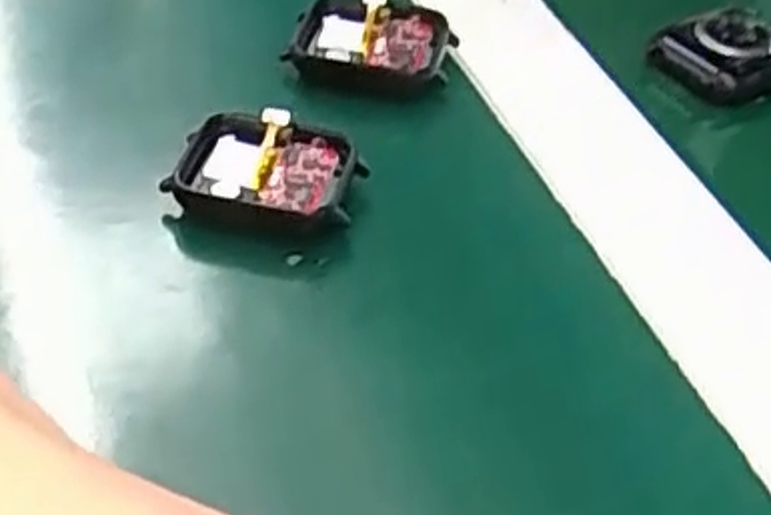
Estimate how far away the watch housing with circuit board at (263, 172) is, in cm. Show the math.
Opposite edges: (185, 145), (368, 176)
Real size ≈ 4.8 cm
Size in the image = √((368 - 185)² + (176 - 145)²) = 186 px
Focal length ≈ 1120 px
Distance = focal length × real size / size in the image = 1120 × 4.8 / 186 = 28.9 cm
